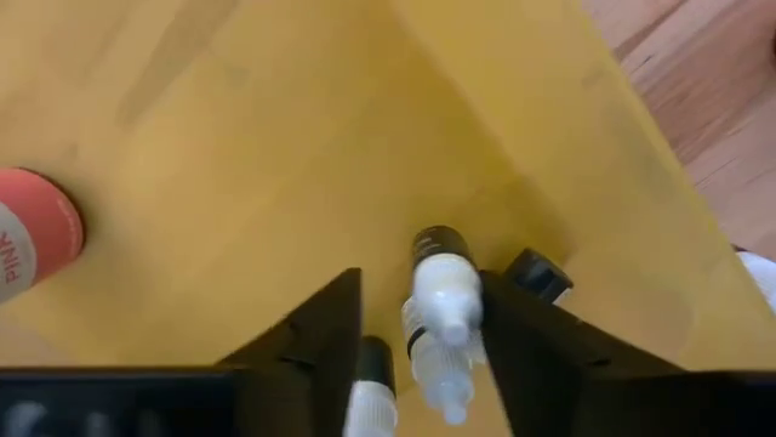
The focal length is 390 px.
Question: In this image, how far are the gripper's fingertips from the small bottle at (445,278) (inches)?
Answer: 0.6 inches

Question: How far across, left or right, is the pink-labelled bottle at (41,226) from the jaws?
(a) right 4.3 inches
(b) left 4.3 inches
Answer: b

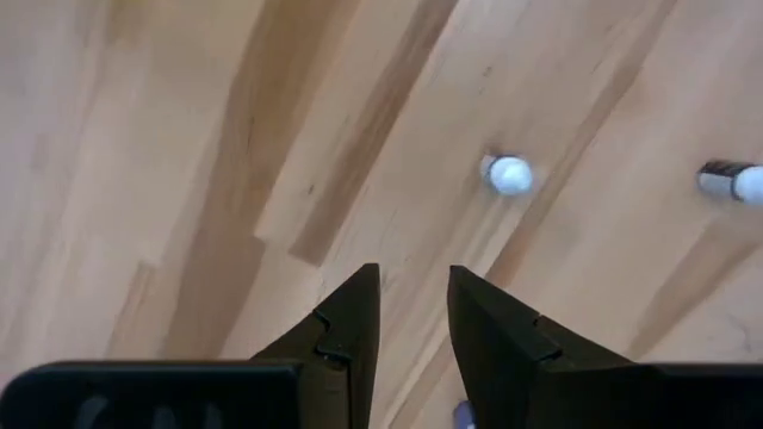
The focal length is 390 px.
Question: In this image, how far are the gripper's fingertips from the small bottle at (730,179)?
(a) 11.0 inches
(b) 7.1 inches
Answer: b

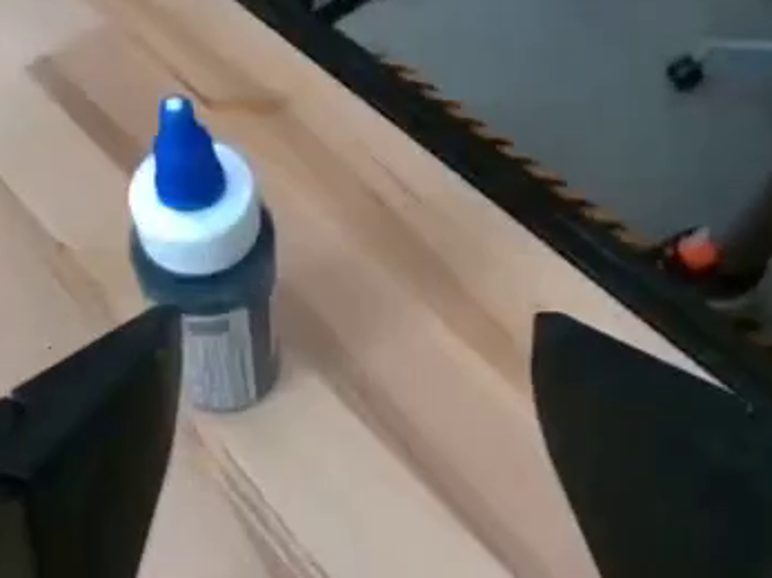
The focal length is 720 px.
Question: In this image, how far are the gripper's fingertips from the blue cap?
(a) 2.3 inches
(b) 3.9 inches
Answer: a

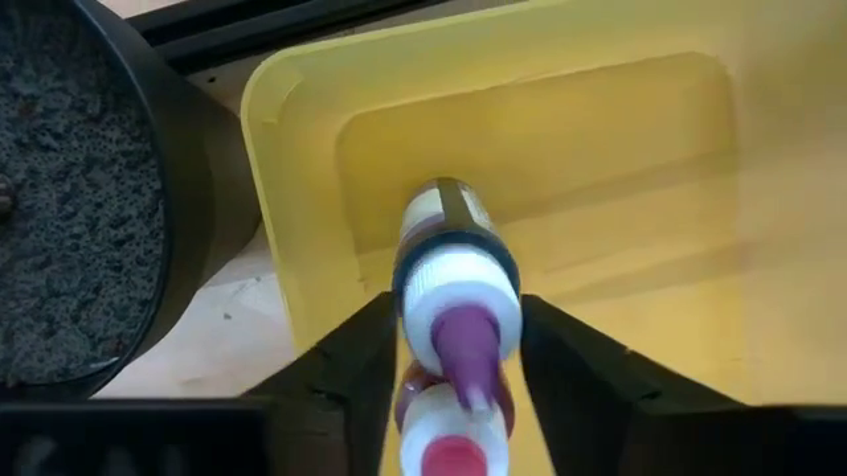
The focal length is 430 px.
Question: In this image, how far are the gripper's fingertips from the yellow tray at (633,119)?
(a) 0.6 inches
(b) 4.9 inches
(c) 1.1 inches
(d) 2.4 inches
Answer: b

